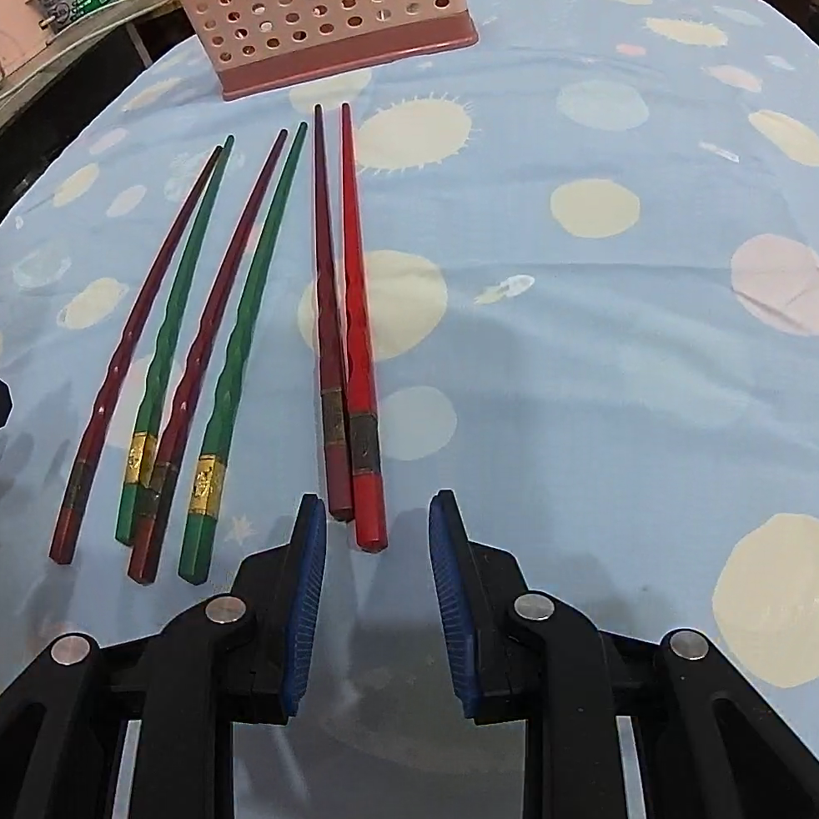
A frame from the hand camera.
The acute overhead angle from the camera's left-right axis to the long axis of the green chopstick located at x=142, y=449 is 78°.
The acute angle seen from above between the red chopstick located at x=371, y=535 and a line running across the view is 86°.
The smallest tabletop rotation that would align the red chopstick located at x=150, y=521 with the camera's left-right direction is 75°.
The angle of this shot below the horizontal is 59°.
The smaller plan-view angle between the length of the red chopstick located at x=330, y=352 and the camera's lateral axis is 85°.
